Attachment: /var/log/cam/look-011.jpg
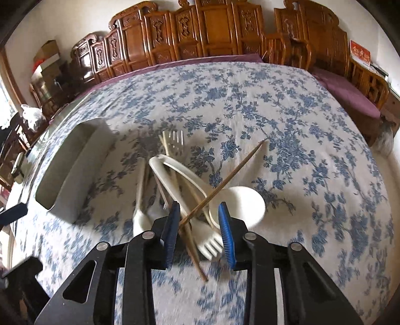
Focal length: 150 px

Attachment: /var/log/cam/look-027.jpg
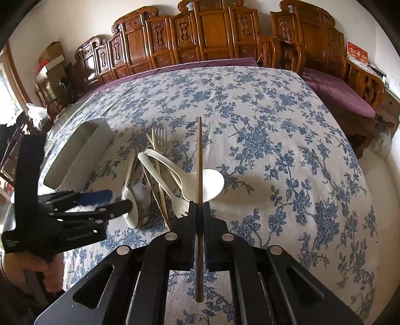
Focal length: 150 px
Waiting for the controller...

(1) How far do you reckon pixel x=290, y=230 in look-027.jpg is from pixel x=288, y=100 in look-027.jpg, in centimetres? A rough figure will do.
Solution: Approx. 33 centimeters
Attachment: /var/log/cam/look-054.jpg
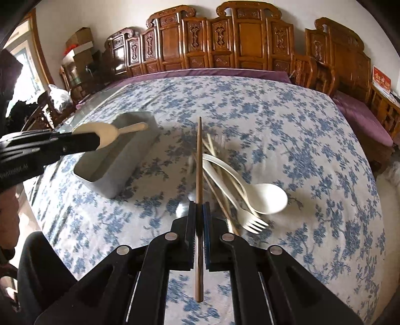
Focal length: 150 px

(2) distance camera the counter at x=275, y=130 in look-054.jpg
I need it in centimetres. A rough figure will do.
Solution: Approx. 31 centimeters
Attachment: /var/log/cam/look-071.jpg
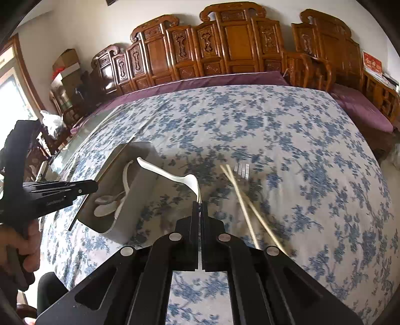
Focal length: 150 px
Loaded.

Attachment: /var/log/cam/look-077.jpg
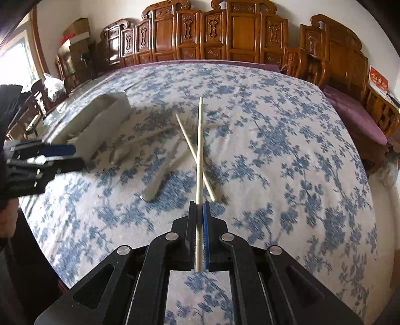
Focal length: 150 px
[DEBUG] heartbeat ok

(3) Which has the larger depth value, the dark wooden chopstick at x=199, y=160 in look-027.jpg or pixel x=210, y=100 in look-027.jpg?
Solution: Pixel x=210, y=100 in look-027.jpg
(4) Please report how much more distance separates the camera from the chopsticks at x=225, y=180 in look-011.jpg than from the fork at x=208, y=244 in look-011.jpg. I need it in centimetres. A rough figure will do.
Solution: Approx. 5 centimeters
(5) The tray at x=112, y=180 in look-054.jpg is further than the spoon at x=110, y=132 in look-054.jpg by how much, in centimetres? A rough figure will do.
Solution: Approx. 9 centimeters
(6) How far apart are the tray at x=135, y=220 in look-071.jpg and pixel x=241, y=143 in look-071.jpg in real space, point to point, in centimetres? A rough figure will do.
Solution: Approx. 26 centimeters
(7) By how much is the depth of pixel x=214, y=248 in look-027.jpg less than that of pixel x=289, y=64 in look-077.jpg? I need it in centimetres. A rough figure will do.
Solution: 58 centimeters
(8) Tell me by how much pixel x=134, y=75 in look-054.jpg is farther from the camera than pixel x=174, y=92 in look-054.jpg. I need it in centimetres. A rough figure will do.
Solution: Approx. 84 centimeters
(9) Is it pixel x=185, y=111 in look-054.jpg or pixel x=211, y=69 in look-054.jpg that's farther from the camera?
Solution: Pixel x=211, y=69 in look-054.jpg
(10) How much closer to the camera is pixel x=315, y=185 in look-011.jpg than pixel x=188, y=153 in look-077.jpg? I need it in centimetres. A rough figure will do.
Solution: 7 centimeters
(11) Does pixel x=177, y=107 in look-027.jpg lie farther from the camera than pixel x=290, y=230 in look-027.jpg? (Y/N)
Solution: Y
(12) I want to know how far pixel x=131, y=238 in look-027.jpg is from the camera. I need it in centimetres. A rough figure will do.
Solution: Approx. 18 centimeters
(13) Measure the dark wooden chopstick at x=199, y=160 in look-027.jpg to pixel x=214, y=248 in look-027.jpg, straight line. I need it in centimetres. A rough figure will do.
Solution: Approx. 9 centimeters
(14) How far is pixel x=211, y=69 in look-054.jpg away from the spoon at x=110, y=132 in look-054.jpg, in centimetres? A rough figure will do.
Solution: Approx. 117 centimeters
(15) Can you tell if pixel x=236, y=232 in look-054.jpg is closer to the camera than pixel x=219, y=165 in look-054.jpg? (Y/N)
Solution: Y
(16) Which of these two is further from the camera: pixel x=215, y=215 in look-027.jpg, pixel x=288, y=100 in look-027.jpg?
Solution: Pixel x=288, y=100 in look-027.jpg
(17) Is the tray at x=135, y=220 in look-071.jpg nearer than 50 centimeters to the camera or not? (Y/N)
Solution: Y
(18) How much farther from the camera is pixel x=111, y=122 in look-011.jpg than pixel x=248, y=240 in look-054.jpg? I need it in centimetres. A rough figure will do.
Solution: 15 centimeters
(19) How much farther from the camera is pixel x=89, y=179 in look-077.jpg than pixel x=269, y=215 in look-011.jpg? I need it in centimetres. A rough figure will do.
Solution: 6 centimeters
